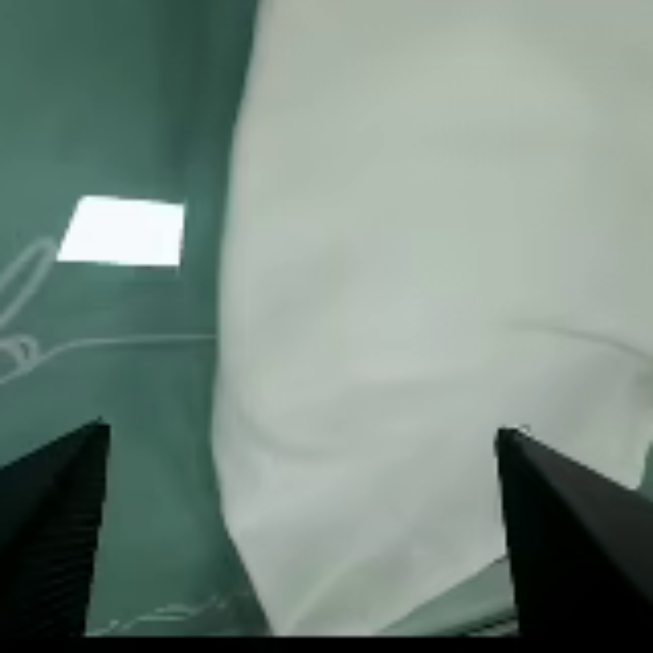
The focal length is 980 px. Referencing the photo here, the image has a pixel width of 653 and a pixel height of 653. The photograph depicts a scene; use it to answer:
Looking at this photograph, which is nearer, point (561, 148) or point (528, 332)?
point (561, 148)

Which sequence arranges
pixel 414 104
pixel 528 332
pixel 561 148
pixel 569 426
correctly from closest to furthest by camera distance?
pixel 414 104
pixel 561 148
pixel 528 332
pixel 569 426

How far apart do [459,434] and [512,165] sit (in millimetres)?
109

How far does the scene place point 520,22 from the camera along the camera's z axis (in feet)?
0.723

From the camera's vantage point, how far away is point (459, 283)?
276mm

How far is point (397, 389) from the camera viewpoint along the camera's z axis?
29.2 centimetres

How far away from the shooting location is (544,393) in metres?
0.342

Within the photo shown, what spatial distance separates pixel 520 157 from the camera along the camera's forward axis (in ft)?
0.828

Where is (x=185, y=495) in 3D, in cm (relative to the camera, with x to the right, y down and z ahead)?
(-4.2, 5.1, 29.3)

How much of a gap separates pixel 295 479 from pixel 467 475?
0.080m

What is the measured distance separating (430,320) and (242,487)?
0.074m

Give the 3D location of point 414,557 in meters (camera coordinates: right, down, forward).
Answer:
(0.033, 0.088, 0.374)

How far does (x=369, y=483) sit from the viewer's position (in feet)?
1.048

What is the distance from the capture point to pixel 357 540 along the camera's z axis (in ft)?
1.122

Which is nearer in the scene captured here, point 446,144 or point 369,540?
point 446,144

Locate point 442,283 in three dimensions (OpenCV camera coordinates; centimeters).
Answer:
(3.2, -1.2, 27.3)

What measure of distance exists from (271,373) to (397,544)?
127mm

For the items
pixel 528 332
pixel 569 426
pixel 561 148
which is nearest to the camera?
pixel 561 148

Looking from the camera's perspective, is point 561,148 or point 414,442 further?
point 414,442

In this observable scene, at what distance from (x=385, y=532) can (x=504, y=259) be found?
0.120m

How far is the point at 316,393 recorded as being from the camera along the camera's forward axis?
273 millimetres

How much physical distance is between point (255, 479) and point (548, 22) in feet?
0.494

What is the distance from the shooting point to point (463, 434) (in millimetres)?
330
